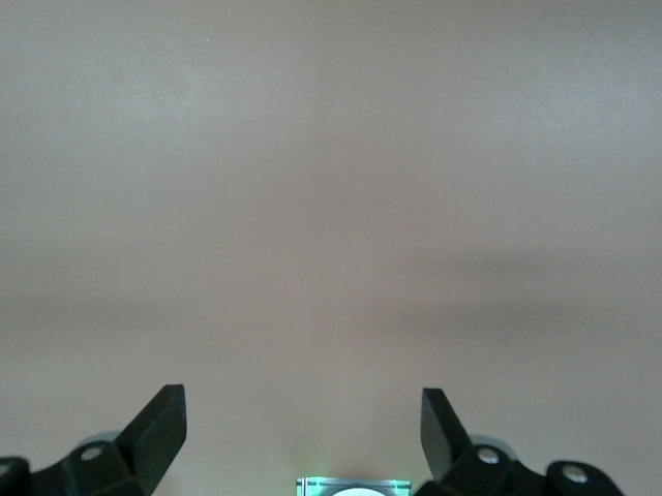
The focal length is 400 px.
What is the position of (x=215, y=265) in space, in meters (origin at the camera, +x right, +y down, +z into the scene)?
(-0.174, 0.023, 0.591)

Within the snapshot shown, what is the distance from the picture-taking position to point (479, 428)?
650 mm

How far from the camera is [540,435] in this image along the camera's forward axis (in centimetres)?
65.2

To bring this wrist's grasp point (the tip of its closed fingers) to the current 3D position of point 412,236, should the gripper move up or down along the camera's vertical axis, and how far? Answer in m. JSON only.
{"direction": "up", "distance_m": 0.079}

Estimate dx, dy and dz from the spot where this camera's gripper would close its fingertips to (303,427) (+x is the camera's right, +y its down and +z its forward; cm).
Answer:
(-3.8, 23.1, 48.9)

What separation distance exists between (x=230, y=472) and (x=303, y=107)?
0.602 meters

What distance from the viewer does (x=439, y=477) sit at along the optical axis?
0.390 feet

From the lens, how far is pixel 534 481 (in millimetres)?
101

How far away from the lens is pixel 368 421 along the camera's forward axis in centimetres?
64.9

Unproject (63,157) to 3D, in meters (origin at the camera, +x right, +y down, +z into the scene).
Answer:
(-0.380, -0.130, 0.557)

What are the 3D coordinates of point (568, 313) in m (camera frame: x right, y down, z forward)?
(0.356, 0.097, 0.603)

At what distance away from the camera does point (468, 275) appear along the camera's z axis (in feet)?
1.939

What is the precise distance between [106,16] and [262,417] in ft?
2.035

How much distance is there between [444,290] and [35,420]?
0.694 m

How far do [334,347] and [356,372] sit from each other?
0.055 metres

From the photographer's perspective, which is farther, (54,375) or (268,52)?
(54,375)

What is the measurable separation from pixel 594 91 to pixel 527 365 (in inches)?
16.03

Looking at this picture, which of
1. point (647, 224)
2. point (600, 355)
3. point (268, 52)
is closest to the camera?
point (268, 52)

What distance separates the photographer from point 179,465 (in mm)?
672

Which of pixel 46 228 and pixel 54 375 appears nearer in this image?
pixel 46 228

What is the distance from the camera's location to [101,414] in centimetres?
65.0

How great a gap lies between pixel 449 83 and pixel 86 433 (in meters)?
0.783

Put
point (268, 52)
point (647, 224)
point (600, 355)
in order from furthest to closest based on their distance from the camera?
point (600, 355) → point (647, 224) → point (268, 52)

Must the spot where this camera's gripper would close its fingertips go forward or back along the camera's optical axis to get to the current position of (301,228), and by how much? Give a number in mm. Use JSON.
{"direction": "forward", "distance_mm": 414}

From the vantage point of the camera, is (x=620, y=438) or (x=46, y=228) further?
(x=620, y=438)

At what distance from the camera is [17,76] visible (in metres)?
0.533

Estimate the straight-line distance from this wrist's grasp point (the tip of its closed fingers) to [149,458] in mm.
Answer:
63
